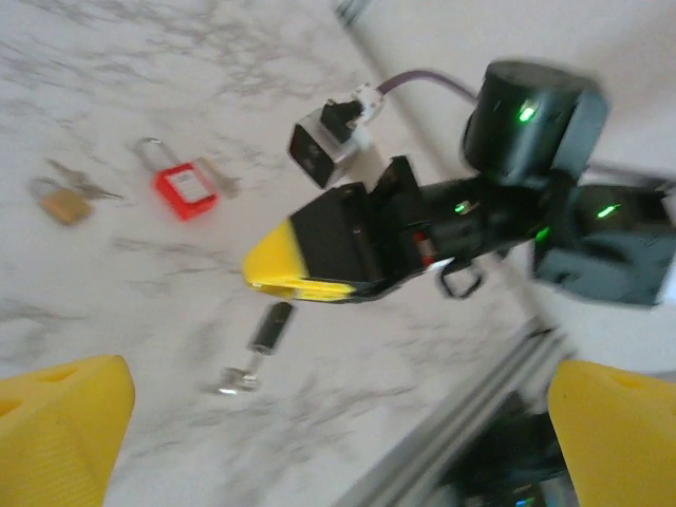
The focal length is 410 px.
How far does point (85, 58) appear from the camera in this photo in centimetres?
40.1

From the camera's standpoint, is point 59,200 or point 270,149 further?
point 270,149

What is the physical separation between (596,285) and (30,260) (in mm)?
376

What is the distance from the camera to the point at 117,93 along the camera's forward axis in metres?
0.40

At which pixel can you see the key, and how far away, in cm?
[259, 340], 22.9 cm

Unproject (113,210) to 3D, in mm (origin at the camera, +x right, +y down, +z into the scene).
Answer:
(-185, -34, 341)

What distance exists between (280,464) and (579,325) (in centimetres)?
57.8

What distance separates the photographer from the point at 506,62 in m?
0.25

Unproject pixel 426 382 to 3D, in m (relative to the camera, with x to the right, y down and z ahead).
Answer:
(0.099, 0.145, 0.457)

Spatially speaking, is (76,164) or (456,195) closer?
(456,195)

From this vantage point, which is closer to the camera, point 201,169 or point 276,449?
point 276,449

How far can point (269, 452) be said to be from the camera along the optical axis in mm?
320

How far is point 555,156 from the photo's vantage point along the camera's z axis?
0.24 meters

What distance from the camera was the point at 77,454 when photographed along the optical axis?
0.256ft

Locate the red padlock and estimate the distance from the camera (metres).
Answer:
(182, 190), 0.367 metres

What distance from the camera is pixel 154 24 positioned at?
19.03 inches

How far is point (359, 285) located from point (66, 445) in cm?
17.0

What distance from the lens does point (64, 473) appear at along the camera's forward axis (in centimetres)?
7.4

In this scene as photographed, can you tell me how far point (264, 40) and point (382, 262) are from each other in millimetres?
506

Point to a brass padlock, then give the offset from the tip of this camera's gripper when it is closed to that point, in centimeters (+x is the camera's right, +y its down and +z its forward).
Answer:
(61, 201), offset (-20.9, -6.8, 21.5)
